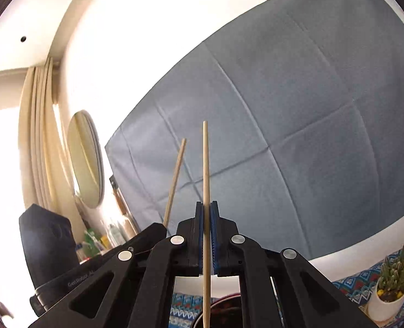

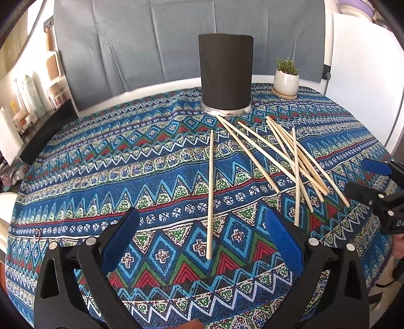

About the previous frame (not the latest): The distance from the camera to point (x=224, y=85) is thirty-five centimetres.
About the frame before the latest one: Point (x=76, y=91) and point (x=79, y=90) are five centimetres apart.
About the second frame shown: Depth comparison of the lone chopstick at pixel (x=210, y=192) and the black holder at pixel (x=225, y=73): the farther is the black holder.
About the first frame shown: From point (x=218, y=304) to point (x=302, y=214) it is twenty-five centimetres.
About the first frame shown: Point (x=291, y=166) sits thirty centimetres from the camera.
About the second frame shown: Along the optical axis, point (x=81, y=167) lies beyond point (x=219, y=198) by five centimetres.
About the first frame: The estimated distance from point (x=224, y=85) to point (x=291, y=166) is twenty-three centimetres.
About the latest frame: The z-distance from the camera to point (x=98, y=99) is forty-seven centimetres.
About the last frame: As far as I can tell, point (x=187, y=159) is twenty-one centimetres from the camera.
